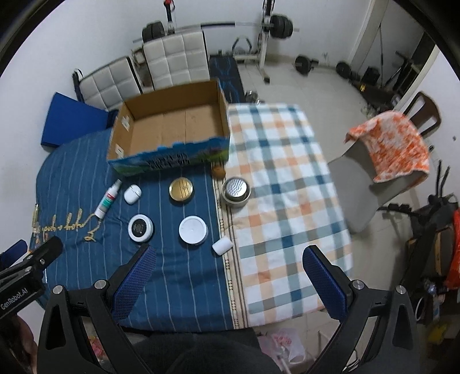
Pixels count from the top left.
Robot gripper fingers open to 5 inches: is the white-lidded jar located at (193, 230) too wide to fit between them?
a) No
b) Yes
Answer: a)
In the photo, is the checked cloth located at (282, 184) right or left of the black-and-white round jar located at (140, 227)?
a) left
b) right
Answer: b)
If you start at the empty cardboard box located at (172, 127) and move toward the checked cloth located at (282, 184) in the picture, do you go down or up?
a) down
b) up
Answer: a)
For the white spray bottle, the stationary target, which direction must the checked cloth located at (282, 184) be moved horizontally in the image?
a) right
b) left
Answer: b)
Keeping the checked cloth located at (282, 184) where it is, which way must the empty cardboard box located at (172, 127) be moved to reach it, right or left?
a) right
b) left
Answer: a)
